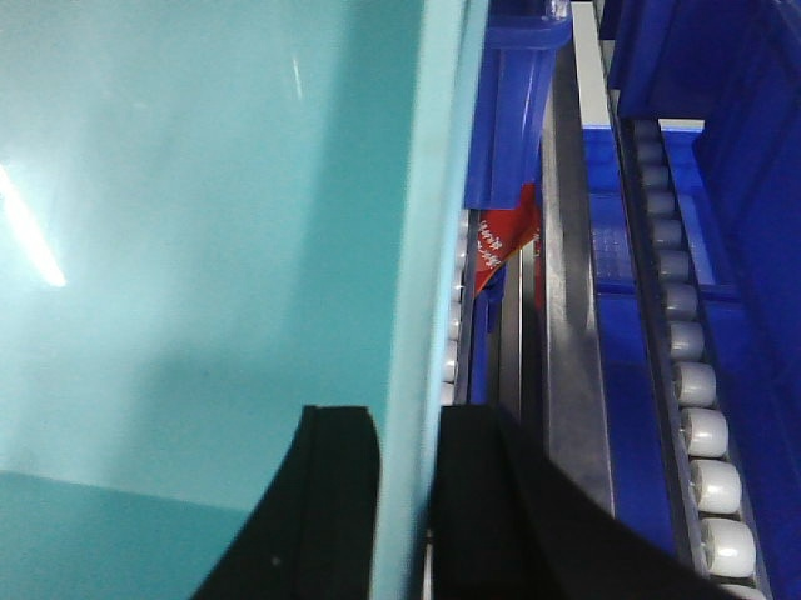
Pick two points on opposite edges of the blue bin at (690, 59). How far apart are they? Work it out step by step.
True span ≈ 10.6 cm
Endpoints: (613, 59), (732, 59)
Span in pixels = 732 - 613 = 119 px
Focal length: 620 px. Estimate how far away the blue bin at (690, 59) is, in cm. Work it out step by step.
Depth = focal length · true span / span in pixels = 620 · 10.6 / 119 = 55.2 cm
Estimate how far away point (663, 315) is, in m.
0.48
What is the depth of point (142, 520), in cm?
22.1
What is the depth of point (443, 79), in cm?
12.2
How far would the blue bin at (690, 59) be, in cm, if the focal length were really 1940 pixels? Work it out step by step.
Depth = focal length · true span / span in pixels = 1940 · 10.6 / 119 = 172.8 cm
